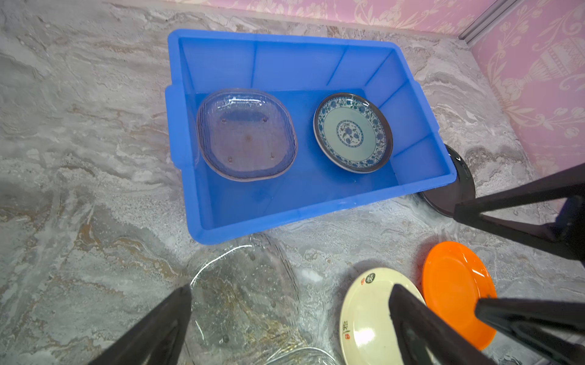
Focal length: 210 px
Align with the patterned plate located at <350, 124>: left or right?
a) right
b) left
a
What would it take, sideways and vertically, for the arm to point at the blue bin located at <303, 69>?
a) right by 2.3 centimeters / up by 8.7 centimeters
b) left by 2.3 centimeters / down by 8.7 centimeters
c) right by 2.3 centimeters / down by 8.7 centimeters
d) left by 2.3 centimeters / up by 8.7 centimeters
a
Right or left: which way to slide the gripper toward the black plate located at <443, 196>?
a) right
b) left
a
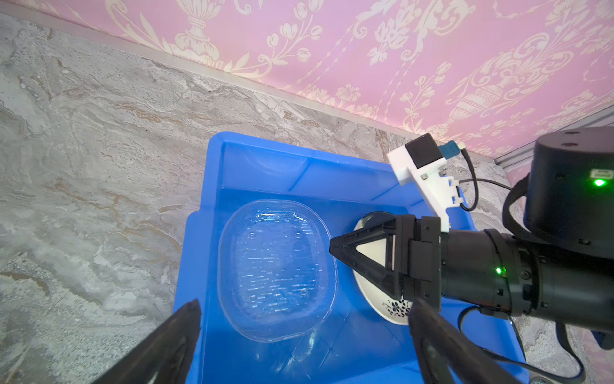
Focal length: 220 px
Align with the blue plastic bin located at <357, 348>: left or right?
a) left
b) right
b
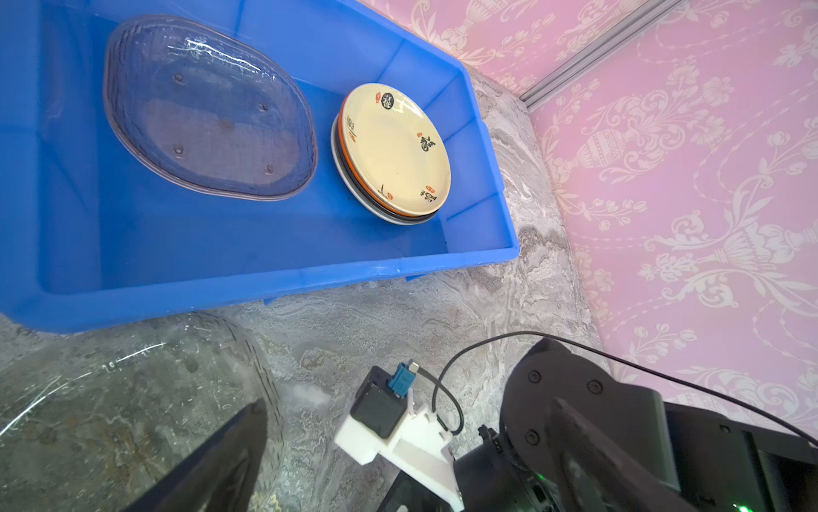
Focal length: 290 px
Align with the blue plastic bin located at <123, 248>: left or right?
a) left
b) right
a
